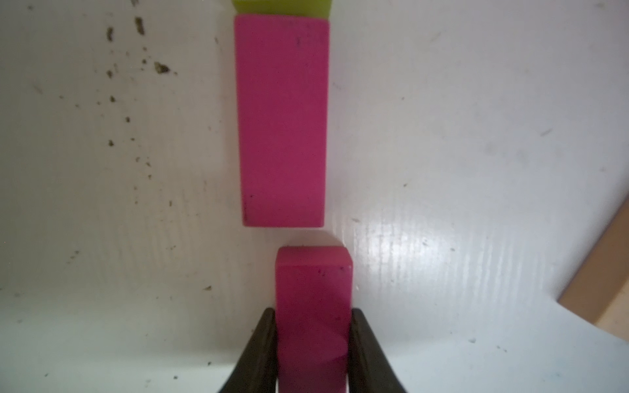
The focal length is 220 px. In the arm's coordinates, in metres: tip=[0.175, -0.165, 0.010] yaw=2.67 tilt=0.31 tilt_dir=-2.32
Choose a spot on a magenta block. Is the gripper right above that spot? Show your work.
Magenta block: pixel (313, 282)
Where the gripper would land: (314, 319)
Offset right in the image ≈ -0.002 m
Offset up in the image ≈ 0.023 m
Image right, in the arm's axes = (cos(yaw), sin(yaw)) = (cos(2.67), sin(2.67)) = (-0.891, 0.454)
Image up, in the arm's axes = (-sin(yaw), cos(yaw)) = (-0.454, -0.891)
Move = offset right × image right + offset up × image up = -0.002 × (-0.891, 0.454) + 0.023 × (-0.454, -0.891) = (-0.009, -0.021) m
Goal = tip + move = (0.175, -0.165) + (-0.009, -0.021) = (0.166, -0.186) m
Distance to move = √((-0.009)² + (-0.021)²) = 0.023 m
Lined up (within 0.02 m)? 0.023 ≥ 0.02, so no
